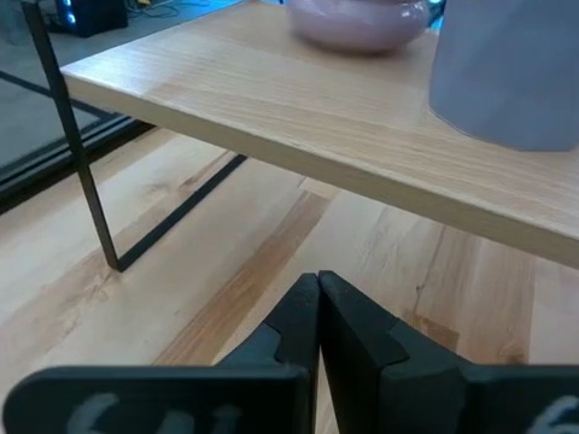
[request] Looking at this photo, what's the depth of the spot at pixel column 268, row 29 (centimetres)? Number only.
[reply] 26.5
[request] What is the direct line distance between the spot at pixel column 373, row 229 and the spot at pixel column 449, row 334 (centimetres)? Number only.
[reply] 11.3
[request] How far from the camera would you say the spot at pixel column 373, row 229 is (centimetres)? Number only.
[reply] 35.6
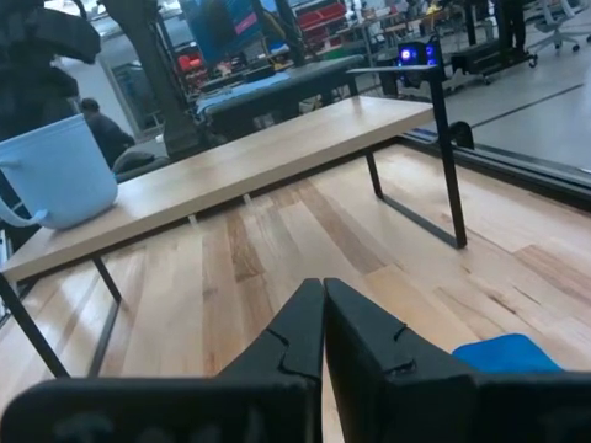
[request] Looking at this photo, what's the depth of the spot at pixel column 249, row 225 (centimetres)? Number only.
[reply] 64.6
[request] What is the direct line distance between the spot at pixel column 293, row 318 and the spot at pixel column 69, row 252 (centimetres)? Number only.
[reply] 29.3
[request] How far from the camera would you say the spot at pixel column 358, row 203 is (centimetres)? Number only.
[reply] 59.0
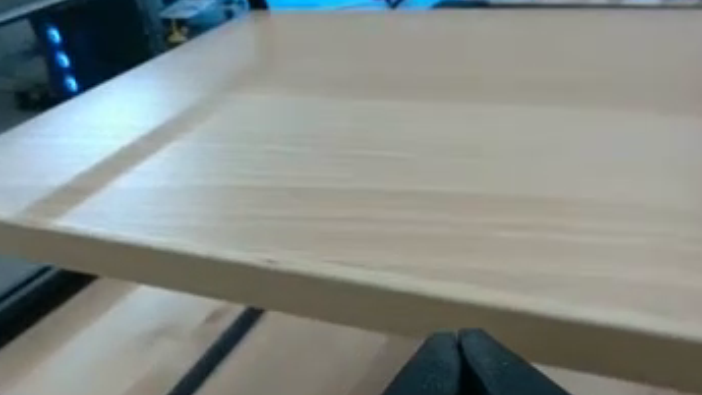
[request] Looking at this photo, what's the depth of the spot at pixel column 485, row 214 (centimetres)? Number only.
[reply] 14.3
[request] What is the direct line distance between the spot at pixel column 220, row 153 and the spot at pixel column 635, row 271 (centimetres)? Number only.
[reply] 12.0
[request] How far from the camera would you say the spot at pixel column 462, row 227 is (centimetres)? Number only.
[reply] 14.0
